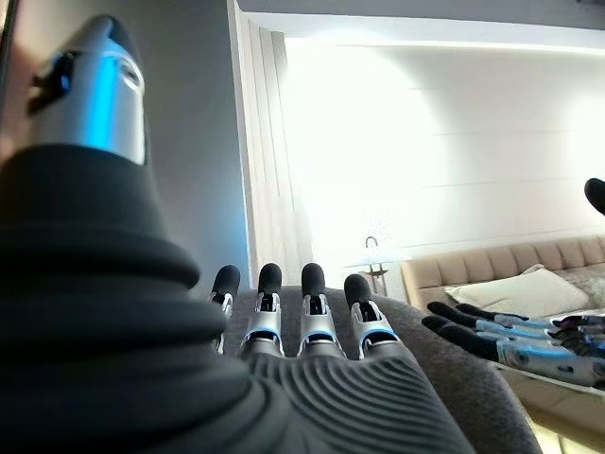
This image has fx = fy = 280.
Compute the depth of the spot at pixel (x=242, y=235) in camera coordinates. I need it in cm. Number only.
82

